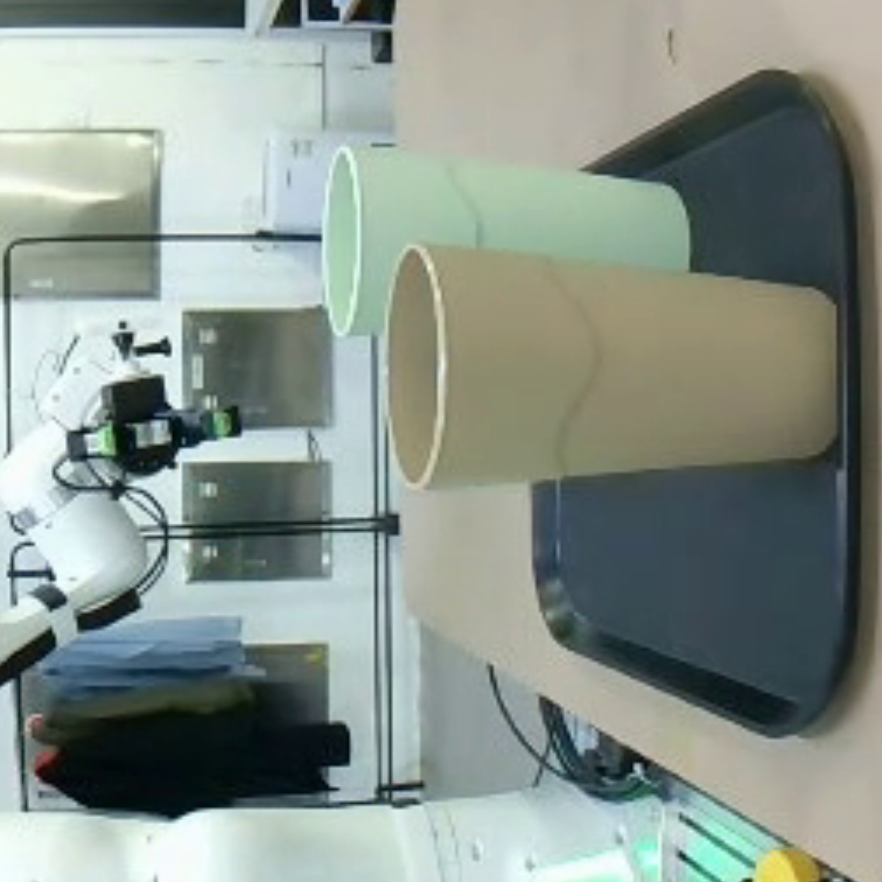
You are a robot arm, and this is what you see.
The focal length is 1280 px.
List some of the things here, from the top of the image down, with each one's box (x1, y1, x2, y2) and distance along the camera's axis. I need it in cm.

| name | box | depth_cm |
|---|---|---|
| black tray | [532, 70, 861, 735] | 54.5 |
| light green cup | [322, 147, 693, 336] | 51.5 |
| beige cup | [388, 248, 840, 486] | 39.9 |
| metal wall box | [182, 308, 332, 430] | 453.0 |
| metal wall box | [182, 462, 332, 584] | 447.0 |
| folded blue cloth | [42, 616, 262, 704] | 442.3 |
| metal wall box | [245, 640, 332, 724] | 452.2 |
| dark hanging clothes | [35, 710, 350, 819] | 439.7 |

